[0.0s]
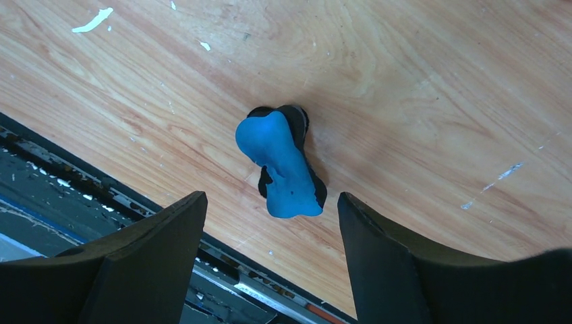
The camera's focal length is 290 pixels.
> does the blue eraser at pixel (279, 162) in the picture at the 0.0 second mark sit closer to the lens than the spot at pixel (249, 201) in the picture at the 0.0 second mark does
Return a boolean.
true
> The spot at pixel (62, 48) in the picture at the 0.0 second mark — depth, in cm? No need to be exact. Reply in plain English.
Measured from the camera, the spot at pixel (62, 48) in the picture at the 0.0 second mark is 18cm away.
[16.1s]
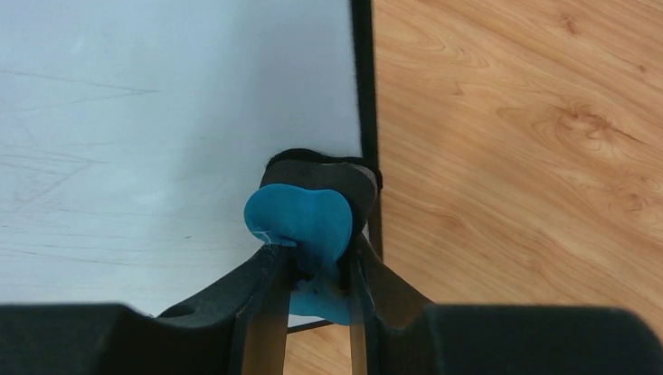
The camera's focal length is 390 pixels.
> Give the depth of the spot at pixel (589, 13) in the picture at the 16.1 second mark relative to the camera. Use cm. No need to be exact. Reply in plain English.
The distance between the lens and the spot at pixel (589, 13) in the picture at the 16.1 second mark is 27cm.
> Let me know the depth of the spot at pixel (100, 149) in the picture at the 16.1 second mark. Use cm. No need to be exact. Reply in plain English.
From where the picture was taken, the spot at pixel (100, 149) in the picture at the 16.1 second mark is about 11cm away.
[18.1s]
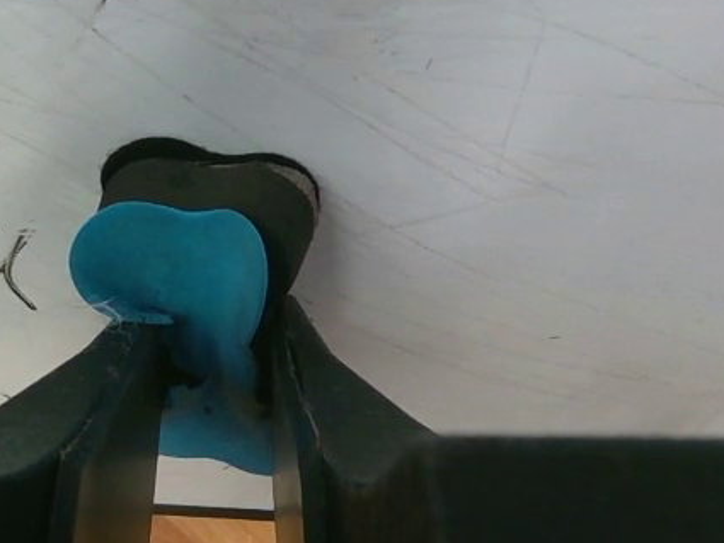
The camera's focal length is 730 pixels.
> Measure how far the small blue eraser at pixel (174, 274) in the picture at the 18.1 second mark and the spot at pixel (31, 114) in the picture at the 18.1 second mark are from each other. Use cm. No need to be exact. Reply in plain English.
The segment joining the small blue eraser at pixel (174, 274) in the picture at the 18.1 second mark and the spot at pixel (31, 114) in the picture at the 18.1 second mark has a length of 4cm.
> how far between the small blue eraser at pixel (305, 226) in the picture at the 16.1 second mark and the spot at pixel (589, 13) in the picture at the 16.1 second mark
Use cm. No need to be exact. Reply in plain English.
From the small blue eraser at pixel (305, 226) in the picture at the 16.1 second mark to the spot at pixel (589, 13) in the picture at the 16.1 second mark it is 27cm.
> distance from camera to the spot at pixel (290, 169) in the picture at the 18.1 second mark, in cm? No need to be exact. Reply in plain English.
The spot at pixel (290, 169) in the picture at the 18.1 second mark lies at roughly 12cm from the camera.
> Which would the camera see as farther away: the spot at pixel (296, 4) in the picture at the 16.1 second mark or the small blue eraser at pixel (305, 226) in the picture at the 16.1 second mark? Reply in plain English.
Of the spot at pixel (296, 4) in the picture at the 16.1 second mark and the small blue eraser at pixel (305, 226) in the picture at the 16.1 second mark, the one with the larger depth is the small blue eraser at pixel (305, 226) in the picture at the 16.1 second mark.
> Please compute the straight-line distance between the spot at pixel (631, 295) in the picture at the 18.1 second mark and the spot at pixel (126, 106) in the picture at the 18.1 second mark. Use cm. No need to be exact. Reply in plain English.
The distance from the spot at pixel (631, 295) in the picture at the 18.1 second mark to the spot at pixel (126, 106) in the picture at the 18.1 second mark is 10cm.
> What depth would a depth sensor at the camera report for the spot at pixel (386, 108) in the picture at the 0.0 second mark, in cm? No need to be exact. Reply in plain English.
The camera sees the spot at pixel (386, 108) in the picture at the 0.0 second mark at a depth of 16cm.
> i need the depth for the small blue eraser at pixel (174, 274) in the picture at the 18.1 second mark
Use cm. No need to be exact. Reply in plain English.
The range from the camera to the small blue eraser at pixel (174, 274) in the picture at the 18.1 second mark is 11cm.
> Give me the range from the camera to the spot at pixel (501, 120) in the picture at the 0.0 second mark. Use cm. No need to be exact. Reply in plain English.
The distance from the camera to the spot at pixel (501, 120) in the picture at the 0.0 second mark is 15cm.
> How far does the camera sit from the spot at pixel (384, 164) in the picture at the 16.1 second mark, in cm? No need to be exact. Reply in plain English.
The estimated depth of the spot at pixel (384, 164) in the picture at the 16.1 second mark from the camera is 25cm.
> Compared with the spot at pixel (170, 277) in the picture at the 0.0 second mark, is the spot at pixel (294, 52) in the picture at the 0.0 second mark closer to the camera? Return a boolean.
false
